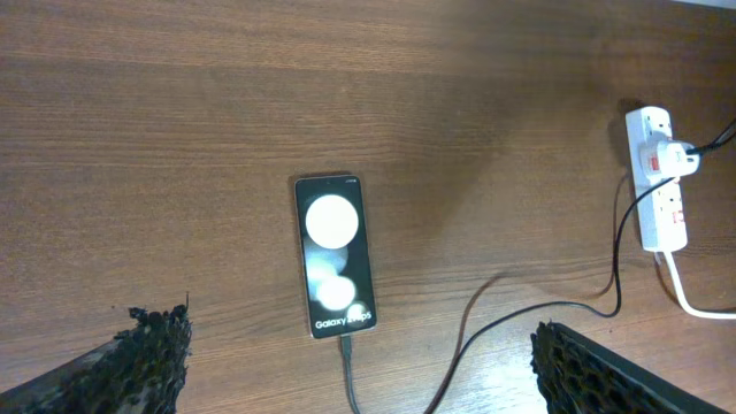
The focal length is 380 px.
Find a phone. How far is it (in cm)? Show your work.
Pixel: (336, 263)
Opposite edges: (325, 178), (344, 333)
Size in the image = √((344 − 325)² + (333 − 178)²) = 156 px
Physical size ≈ 16.4 cm
Depth = focal length × physical size / size in the image = 380 × 16.4 / 156 = 39.9 cm
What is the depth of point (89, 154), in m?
0.34
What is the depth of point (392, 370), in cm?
40.6
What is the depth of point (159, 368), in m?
0.09
